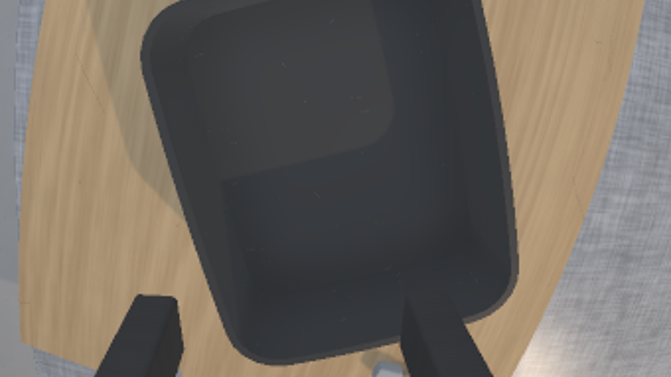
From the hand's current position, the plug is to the right.
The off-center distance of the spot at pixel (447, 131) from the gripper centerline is 10.3 centimetres right.
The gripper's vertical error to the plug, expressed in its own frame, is 20.1 centimetres down.
